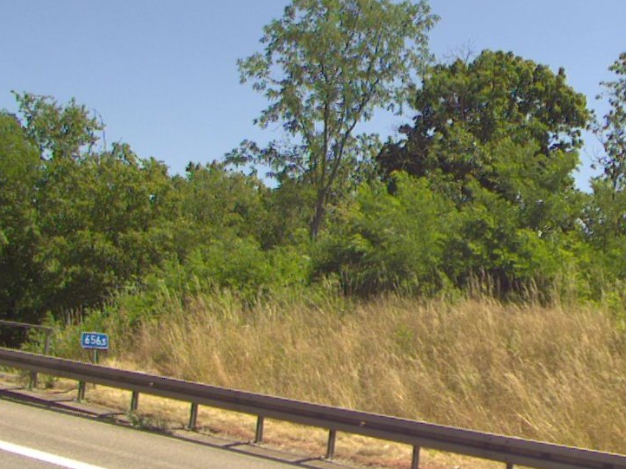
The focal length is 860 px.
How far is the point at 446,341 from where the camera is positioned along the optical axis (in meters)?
15.0

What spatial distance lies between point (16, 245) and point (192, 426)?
87.2ft

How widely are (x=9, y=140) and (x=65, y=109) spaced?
3.58 metres

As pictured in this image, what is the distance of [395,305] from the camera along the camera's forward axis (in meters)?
16.9

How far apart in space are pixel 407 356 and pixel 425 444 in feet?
15.1

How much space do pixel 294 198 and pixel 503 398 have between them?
17528mm

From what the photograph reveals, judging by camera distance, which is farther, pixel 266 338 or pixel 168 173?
pixel 168 173

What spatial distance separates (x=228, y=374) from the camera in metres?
15.9

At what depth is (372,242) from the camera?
20390 mm

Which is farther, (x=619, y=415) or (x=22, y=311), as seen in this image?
(x=22, y=311)

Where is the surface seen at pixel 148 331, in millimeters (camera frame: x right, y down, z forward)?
(-3571, 2080, 19320)

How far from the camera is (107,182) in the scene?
39966 mm

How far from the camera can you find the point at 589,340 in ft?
44.4

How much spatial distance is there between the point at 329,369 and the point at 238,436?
123 inches

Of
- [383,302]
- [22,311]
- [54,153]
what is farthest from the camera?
[54,153]

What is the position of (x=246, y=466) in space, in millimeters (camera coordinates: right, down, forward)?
(-818, 2758, 10475)

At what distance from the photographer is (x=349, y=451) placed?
11.9 metres

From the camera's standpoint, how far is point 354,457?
37.8 ft

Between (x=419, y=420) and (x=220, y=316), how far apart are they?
6.75 m

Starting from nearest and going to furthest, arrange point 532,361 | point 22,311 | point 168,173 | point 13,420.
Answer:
1. point 13,420
2. point 532,361
3. point 22,311
4. point 168,173

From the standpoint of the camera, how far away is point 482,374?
1374 centimetres

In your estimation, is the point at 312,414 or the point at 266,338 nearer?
the point at 312,414

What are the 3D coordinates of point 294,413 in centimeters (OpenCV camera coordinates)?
(-24, 233, 1159)
